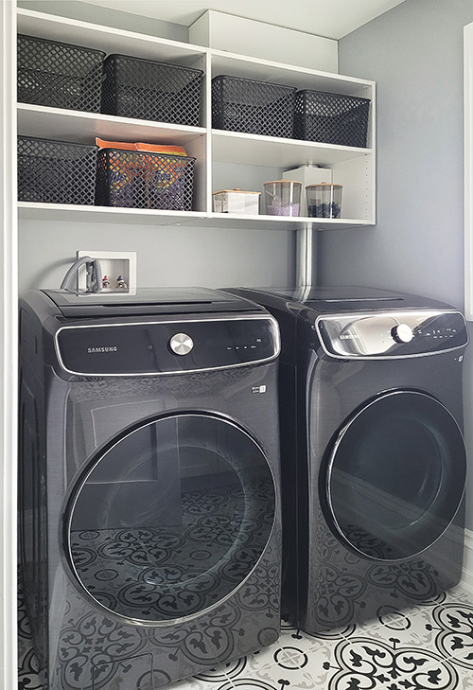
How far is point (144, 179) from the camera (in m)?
2.10
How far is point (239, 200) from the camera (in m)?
2.31
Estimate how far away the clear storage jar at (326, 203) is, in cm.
246.5
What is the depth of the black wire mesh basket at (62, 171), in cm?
197.5
